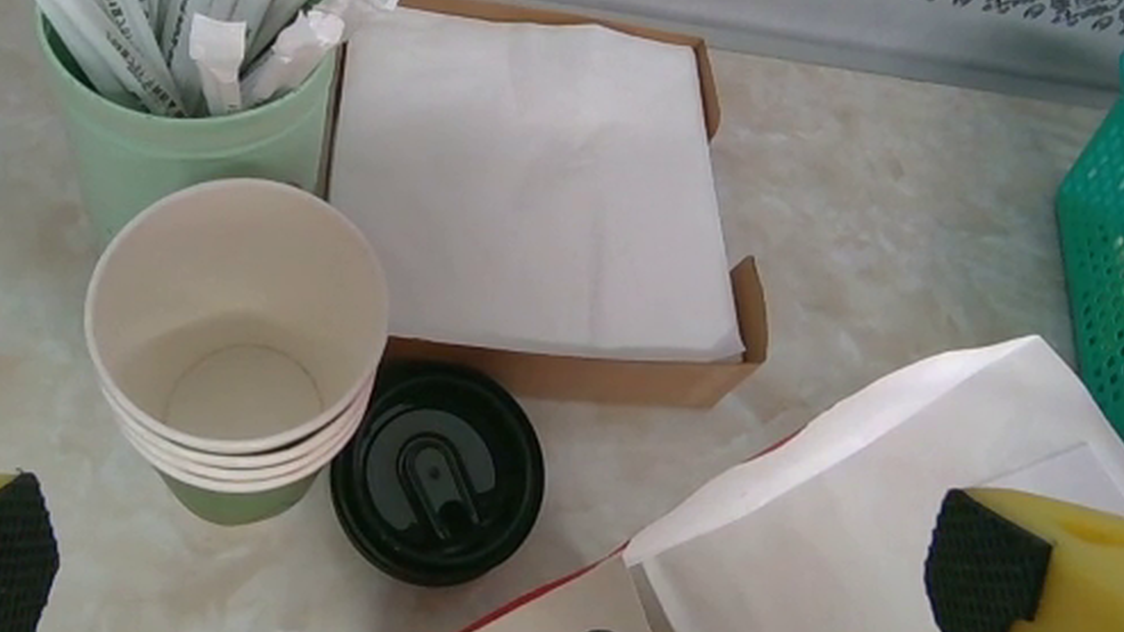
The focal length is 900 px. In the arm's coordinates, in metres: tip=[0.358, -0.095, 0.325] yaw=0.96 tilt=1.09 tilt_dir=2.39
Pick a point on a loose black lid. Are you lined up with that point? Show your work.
Loose black lid: pixel (438, 475)
Spot straight below the gripper: below the image
Gap right in the image ~ 0.053 m
Gap up in the image ~ 0.102 m
Image right, in the arm's axes = (cos(yaw), sin(yaw)) = (cos(0.96), sin(0.96)) = (0.574, 0.819)
Image up, in the arm's axes = (-sin(yaw), cos(yaw)) = (-0.819, 0.574)
Move = gap right * image right + gap up * image up = 0.053 * (0.574, 0.819) + 0.102 * (-0.819, 0.574) = (-0.053, 0.102) m
Target = tip + move = (0.358, -0.095) + (-0.053, 0.102) = (0.305, 0.007) m
Length of the move = sqrt((-0.053)**2 + 0.102**2) = 0.115 m
Lined up (within 0.02 m)? 0.115 >= 0.02, so no
